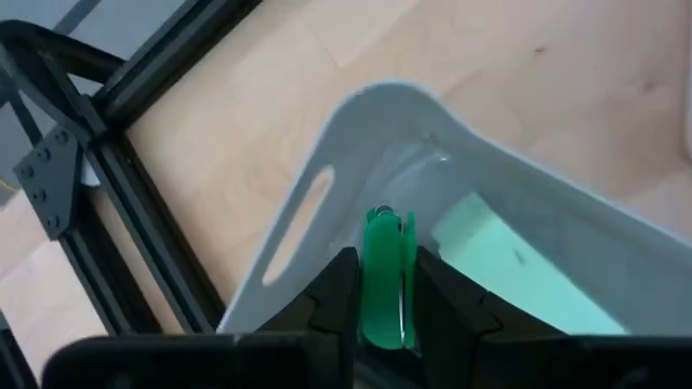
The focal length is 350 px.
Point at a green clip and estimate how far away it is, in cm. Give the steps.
Location: (387, 331)
Edge pixels: (387, 348), (389, 207)
Size in pixels = √((389 - 387)² + (348 - 207)²) = 141 px
Actual size ≈ 3.7 cm
Depth = focal length × actual size / size in pixels = 350 × 3.7 / 141 = 9.2 cm
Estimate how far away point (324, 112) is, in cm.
20.4
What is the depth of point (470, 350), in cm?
6.1
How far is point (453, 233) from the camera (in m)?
0.136
